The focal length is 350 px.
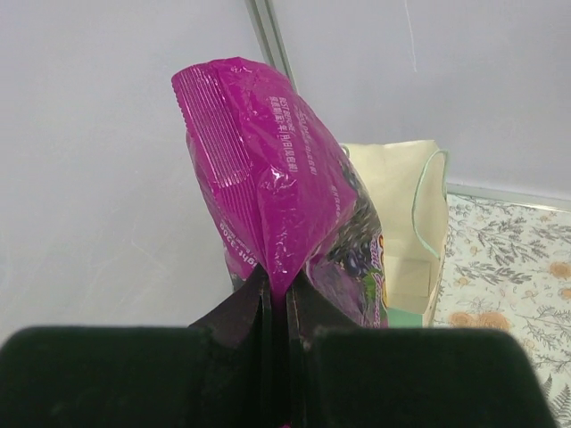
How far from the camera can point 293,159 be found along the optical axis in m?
0.117

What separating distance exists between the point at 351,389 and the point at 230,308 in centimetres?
6.0

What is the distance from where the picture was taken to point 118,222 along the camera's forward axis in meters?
0.409

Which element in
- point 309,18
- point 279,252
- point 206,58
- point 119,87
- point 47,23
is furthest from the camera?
point 309,18

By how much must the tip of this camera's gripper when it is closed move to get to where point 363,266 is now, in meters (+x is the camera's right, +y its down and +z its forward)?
(0.038, 0.003, 0.008)

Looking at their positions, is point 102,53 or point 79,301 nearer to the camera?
point 102,53

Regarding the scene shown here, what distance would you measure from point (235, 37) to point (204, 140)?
0.474 metres

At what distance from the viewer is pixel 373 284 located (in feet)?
0.537

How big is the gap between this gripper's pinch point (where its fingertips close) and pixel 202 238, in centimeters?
41.8

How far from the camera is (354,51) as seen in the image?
54.4 cm

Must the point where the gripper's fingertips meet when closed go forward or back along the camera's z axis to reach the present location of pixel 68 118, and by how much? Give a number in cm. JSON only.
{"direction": "forward", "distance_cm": 18.7}

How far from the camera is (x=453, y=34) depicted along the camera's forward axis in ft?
1.513

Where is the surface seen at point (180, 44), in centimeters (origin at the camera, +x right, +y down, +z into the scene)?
(-13.5, -22.1, 43.4)

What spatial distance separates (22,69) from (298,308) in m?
0.347

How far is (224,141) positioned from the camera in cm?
11.8

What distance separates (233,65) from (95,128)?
0.983 ft

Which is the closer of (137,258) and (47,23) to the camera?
(47,23)

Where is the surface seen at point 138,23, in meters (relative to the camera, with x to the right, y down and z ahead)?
(-0.165, -0.216, 0.380)

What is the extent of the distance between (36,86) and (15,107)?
0.026 m

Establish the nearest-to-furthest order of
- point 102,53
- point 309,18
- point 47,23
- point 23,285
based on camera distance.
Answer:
point 47,23 < point 23,285 < point 102,53 < point 309,18

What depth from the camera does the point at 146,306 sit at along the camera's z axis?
0.473 metres

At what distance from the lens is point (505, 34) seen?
435 millimetres

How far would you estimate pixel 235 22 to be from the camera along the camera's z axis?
51.1cm

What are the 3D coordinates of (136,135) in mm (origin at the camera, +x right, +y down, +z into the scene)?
(-178, -99, 407)

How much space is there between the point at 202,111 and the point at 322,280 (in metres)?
0.074

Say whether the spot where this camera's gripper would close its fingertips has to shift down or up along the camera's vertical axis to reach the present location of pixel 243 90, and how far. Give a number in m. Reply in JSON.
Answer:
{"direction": "up", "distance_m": 0.064}

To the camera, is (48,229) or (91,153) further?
(91,153)
